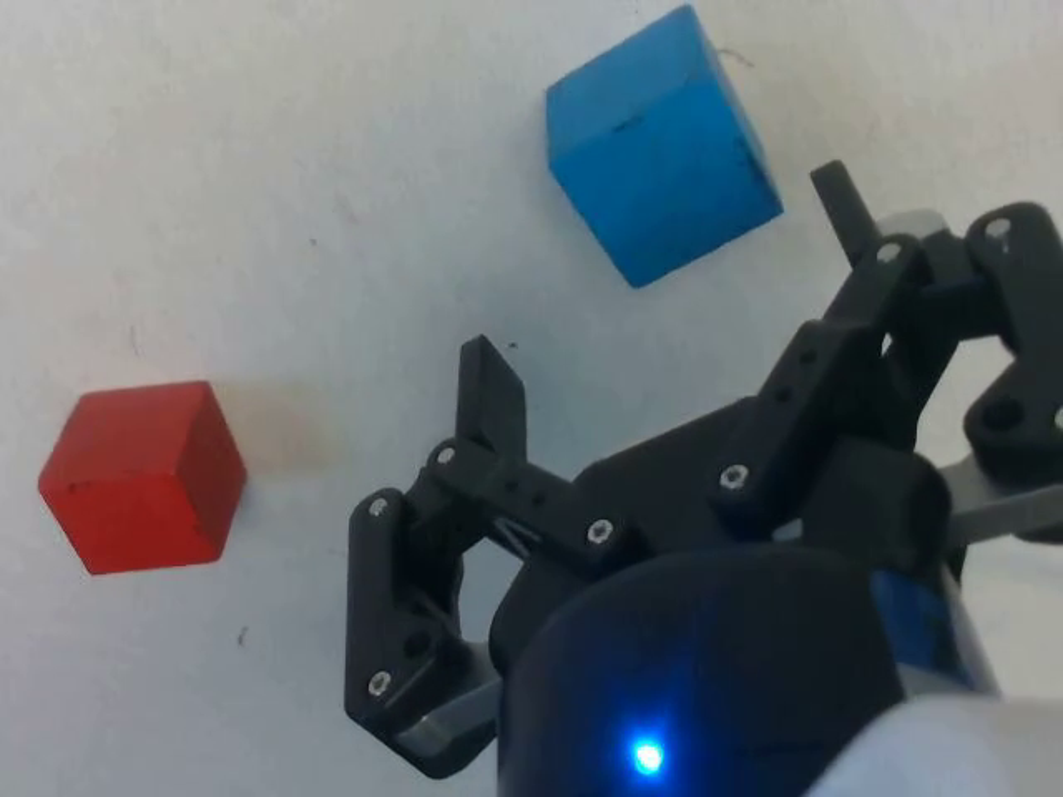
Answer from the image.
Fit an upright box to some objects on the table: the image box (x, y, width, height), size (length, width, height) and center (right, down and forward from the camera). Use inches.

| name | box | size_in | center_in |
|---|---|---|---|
| blue cube | [546, 5, 236, 282] | [2.0, 1.9, 2.1] | [1.5, -3.0, 11.7] |
| red cube | [38, 382, 208, 193] | [2.0, 1.8, 2.0] | [-5.6, 1.1, 14.9] |

